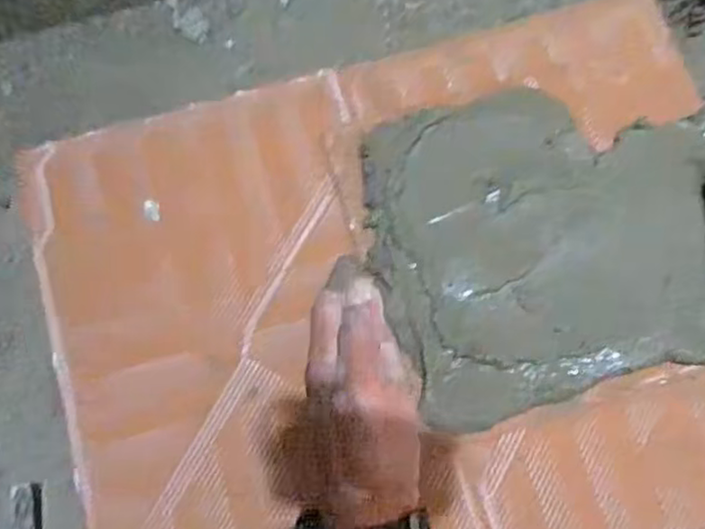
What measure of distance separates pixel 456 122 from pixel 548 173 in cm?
7.3

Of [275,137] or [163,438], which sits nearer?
[163,438]

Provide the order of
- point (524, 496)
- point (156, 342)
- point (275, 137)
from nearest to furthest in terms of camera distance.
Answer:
1. point (524, 496)
2. point (156, 342)
3. point (275, 137)

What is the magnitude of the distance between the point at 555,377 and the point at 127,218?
0.315 metres

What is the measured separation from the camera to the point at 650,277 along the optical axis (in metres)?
0.429

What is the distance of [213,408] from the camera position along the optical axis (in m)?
0.438

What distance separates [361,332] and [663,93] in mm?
312

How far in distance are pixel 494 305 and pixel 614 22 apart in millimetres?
251

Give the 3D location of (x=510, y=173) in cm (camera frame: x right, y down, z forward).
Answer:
(11.1, -5.9, 46.1)

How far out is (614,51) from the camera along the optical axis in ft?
1.664

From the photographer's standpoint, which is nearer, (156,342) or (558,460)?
(558,460)

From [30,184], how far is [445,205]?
296mm

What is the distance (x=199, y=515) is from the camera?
1.356 ft

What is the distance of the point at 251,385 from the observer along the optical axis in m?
0.444

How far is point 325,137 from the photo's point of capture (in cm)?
50.1

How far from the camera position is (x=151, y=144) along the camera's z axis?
0.504 m

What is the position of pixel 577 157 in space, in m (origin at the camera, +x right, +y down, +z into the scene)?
(0.160, -0.072, 0.469)

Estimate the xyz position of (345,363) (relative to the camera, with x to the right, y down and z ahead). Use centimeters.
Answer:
(-0.2, 5.0, 31.9)

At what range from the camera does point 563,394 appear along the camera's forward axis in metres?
0.409

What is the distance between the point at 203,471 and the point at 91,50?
1.258ft

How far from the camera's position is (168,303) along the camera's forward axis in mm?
461

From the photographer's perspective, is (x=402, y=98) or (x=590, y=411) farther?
(x=402, y=98)

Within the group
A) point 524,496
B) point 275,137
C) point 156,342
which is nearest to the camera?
point 524,496
